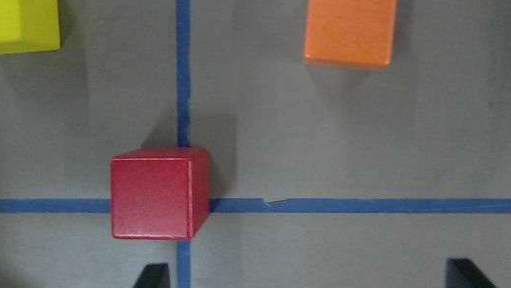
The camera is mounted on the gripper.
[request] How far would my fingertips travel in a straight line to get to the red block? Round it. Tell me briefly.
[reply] The Euclidean distance from the gripper fingertips to the red block is 11 centimeters.
